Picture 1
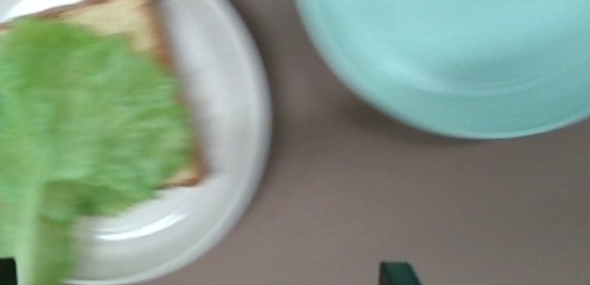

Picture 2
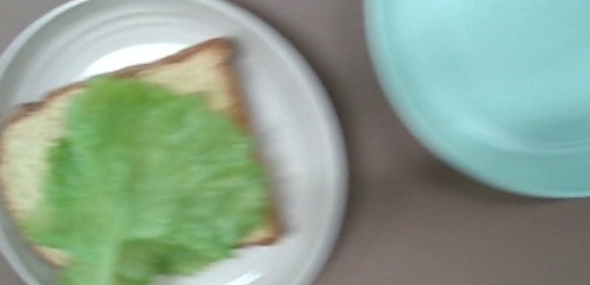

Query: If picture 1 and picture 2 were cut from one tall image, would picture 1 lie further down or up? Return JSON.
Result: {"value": "down"}
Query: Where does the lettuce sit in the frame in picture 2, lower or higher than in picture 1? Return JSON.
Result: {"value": "lower"}
